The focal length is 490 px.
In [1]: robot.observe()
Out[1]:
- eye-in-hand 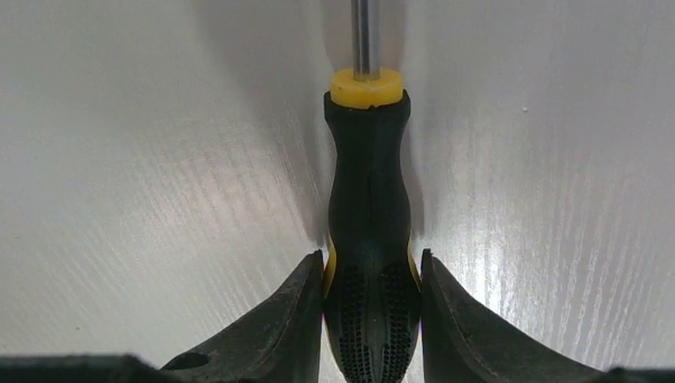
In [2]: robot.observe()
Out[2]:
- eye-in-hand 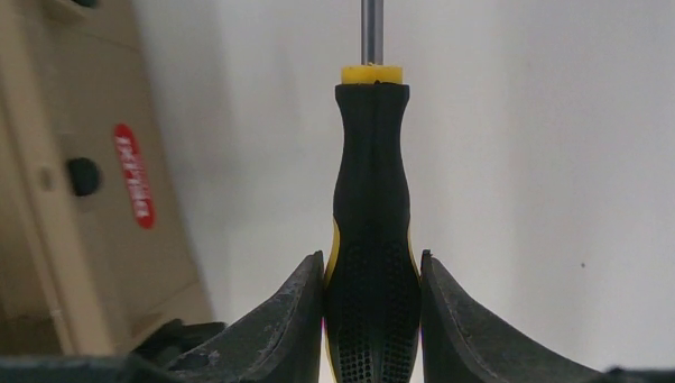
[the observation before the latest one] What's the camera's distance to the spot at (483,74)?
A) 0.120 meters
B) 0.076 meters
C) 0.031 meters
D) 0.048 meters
A
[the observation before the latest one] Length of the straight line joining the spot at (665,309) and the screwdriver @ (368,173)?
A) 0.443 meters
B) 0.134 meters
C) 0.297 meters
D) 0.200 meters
B
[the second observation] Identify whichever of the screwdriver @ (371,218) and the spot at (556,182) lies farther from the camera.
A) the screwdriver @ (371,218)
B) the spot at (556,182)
B
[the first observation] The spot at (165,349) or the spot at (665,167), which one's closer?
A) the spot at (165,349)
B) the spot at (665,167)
B
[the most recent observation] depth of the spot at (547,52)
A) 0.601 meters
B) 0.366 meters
B
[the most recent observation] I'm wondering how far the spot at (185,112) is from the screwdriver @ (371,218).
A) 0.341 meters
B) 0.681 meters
A
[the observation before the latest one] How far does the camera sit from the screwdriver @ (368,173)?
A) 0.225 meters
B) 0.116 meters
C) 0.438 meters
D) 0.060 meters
B
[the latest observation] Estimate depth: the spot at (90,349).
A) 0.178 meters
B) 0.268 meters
B
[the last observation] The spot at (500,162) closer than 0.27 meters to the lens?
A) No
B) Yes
A
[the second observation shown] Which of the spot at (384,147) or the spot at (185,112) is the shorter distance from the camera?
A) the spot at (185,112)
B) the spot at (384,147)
B
